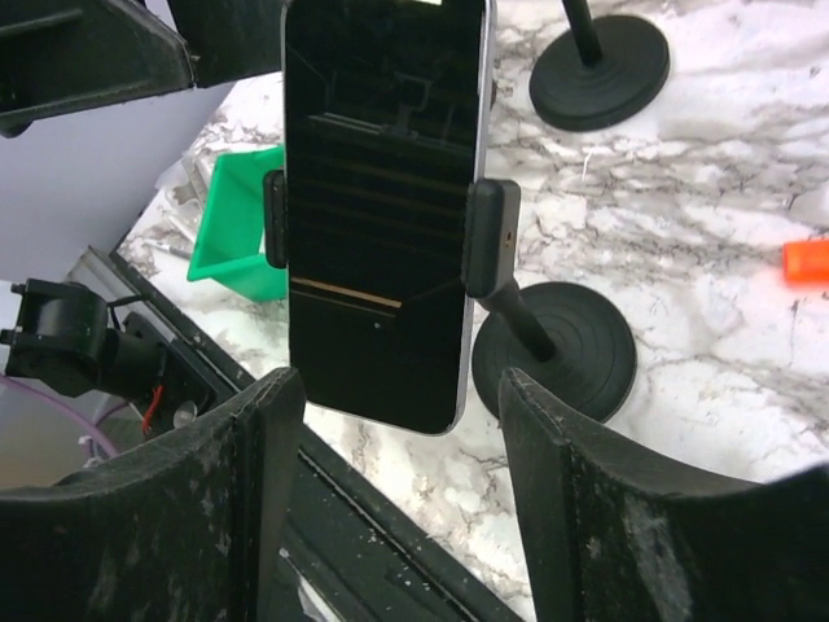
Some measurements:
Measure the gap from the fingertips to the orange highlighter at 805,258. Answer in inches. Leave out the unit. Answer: 11.1
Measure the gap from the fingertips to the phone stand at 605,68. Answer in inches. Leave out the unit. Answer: 14.7
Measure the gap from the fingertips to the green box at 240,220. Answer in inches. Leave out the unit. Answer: 16.5
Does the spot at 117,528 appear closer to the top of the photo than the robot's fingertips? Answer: no
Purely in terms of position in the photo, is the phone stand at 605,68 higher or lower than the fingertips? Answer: higher
